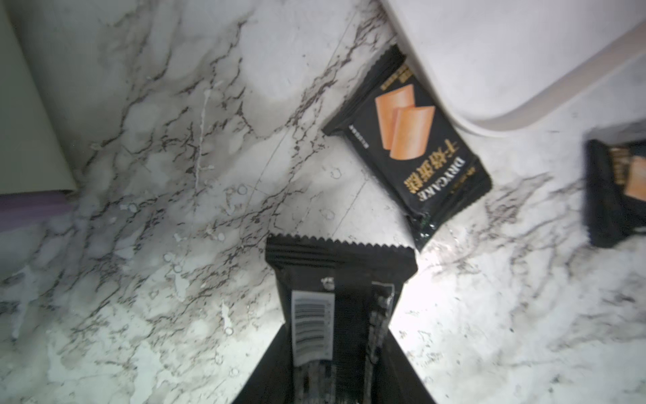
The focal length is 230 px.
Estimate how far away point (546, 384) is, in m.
0.140
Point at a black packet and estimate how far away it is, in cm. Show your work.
Position in the image: (400, 132)
Edges: (357, 86), (459, 211)
Size in pixels = √((459 − 357)² + (211 − 86)²) = 161 px
Actual size ≈ 7.8 cm
Distance = focal length × actual size ÷ size in pixels = 230 × 7.8 ÷ 161 = 11.1 cm
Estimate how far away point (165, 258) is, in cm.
12.7
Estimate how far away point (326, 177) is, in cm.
11.9
